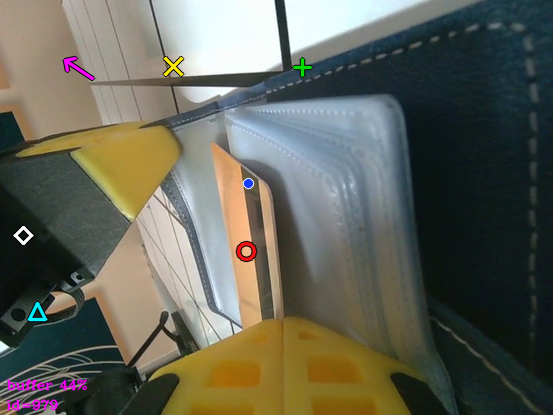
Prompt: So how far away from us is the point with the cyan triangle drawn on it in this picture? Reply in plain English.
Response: Measured from the camera, the point with the cyan triangle drawn on it is 149 mm away.

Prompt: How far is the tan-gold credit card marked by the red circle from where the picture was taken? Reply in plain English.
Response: Looking through the camera, the tan-gold credit card marked by the red circle is about 96 mm away.

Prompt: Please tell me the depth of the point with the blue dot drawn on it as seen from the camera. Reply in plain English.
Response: Measured from the camera, the point with the blue dot drawn on it is 85 mm away.

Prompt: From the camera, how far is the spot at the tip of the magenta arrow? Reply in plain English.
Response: The spot at the tip of the magenta arrow lies at roughly 505 mm from the camera.

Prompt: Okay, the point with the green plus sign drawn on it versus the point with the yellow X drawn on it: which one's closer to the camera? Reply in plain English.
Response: Between the point with the green plus sign drawn on it and the point with the yellow X drawn on it, the one that comes first in depth is the point with the green plus sign drawn on it.

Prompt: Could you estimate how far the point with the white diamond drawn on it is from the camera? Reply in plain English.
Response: The point with the white diamond drawn on it lies at roughly 142 mm from the camera.

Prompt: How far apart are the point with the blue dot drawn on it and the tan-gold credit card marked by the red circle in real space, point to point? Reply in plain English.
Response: In the real scene, the point with the blue dot drawn on it and the tan-gold credit card marked by the red circle are separated by 21 mm, point to point.

